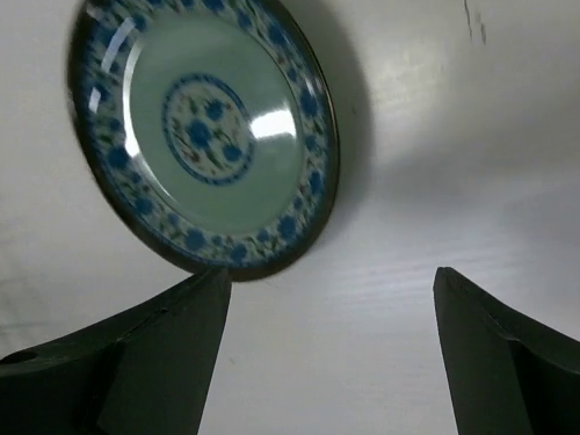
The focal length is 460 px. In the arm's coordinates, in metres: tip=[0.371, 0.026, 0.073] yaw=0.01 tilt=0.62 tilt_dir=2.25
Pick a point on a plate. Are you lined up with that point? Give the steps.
Plate: at (202, 104)
Going straight down, the gripper lands at: (391, 214)
Gap right in the picture ≈ -0.093 m
Gap up in the picture ≈ 0.042 m
Picture right, in the arm's axes = (cos(yaw), sin(yaw)) = (cos(0.01), sin(0.01)) = (1.000, 0.010)
Picture up, in the arm's axes = (-sin(yaw), cos(yaw)) = (-0.010, 1.000)
Move = gap right × picture right + gap up × picture up = -0.093 × (1.000, 0.010) + 0.042 × (-0.010, 1.000) = (-0.093, 0.041) m
Goal = tip + move = (0.371, 0.026) + (-0.093, 0.041) = (0.278, 0.067) m
Length of the move = √((-0.093)² + 0.041²) = 0.102 m
Lined up (within 0.02 m)? 0.102 ≥ 0.02, so no
